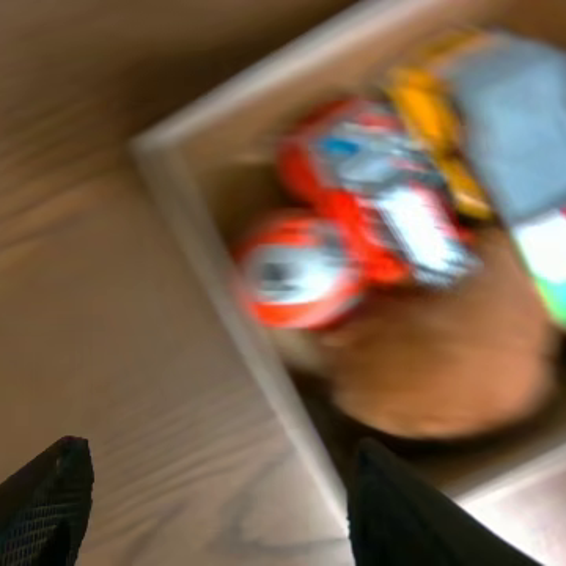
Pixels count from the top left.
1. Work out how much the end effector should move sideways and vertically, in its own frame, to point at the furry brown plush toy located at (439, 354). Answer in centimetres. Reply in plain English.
To center the furry brown plush toy located at (439, 354) on the tool axis, the gripper moves 10.4 cm to the right and 5.8 cm down.
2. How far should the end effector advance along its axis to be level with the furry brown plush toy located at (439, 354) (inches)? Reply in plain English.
The fingertips would draw level with the furry brown plush toy located at (439, 354) after a forward move of 4.8 in.
